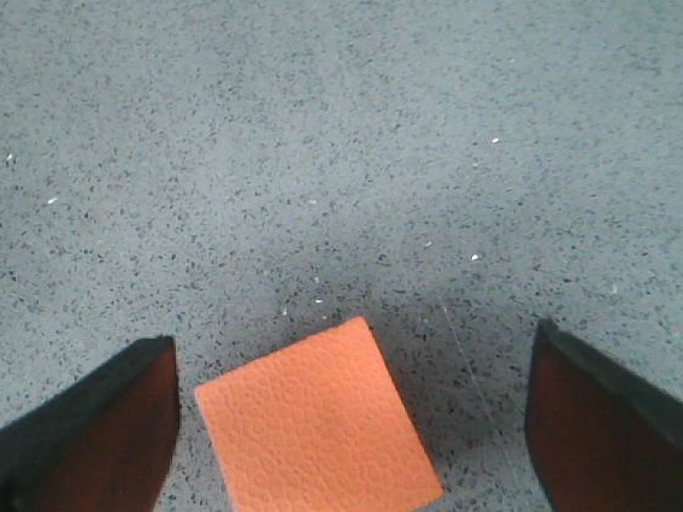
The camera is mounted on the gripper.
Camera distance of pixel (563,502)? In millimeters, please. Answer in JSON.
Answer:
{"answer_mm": 100}
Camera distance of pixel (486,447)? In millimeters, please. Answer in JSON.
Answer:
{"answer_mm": 241}
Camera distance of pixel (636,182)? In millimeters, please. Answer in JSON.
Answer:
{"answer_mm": 288}
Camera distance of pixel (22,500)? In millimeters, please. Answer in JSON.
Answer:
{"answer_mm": 67}
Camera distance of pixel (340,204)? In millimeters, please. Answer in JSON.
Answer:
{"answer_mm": 280}
